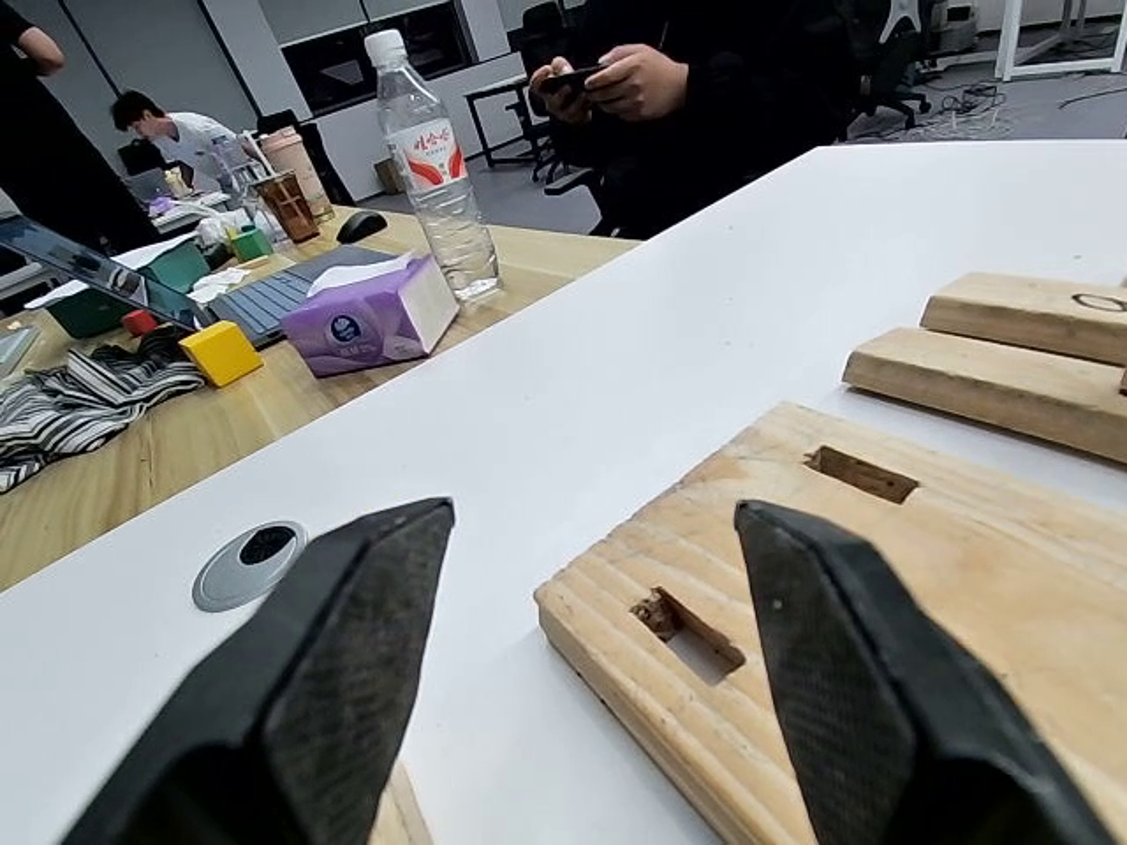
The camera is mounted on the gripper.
Which one is farther, camera-wise: the board at (1062, 400) or the purple tissue pack at (390, 317)?
Options: the board | the purple tissue pack
the purple tissue pack

What is the length of the purple tissue pack at (390, 317) at its widest or tallest, whichever is longer?
Options: 73 mm | 143 mm
143 mm

Determine the distance from the purple tissue pack at (390, 317) to the bottle at (419, 139).
Options: 169 mm | 102 mm | 62 mm
169 mm

